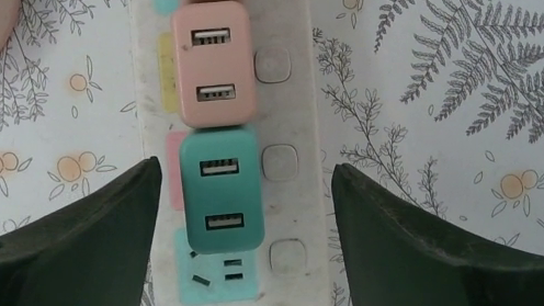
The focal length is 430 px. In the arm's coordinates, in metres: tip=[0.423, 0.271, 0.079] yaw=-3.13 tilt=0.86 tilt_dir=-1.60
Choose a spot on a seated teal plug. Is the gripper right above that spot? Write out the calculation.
Seated teal plug: at (219, 189)
Where the gripper would land: (245, 171)
Offset right in the picture ≈ -0.009 m
Offset up in the picture ≈ -0.005 m
Picture right, in the arm's axes = (cos(yaw), sin(yaw)) = (cos(-3.13), sin(-3.13)) = (-1.000, -0.012)
Picture up, in the arm's axes = (-sin(yaw), cos(yaw)) = (0.012, -1.000)
Move = offset right · picture right + offset up · picture up = -0.009 · (-1.000, -0.012) + (-0.005) · (0.012, -1.000) = (0.009, 0.005) m
New position = tip + move = (0.423, 0.271) + (0.009, 0.005) = (0.432, 0.276) m
Length of the move = √(0.009² + 0.005²) = 0.010 m
Lined up (within 0.02 m)? 0.010 < 0.02, so yes
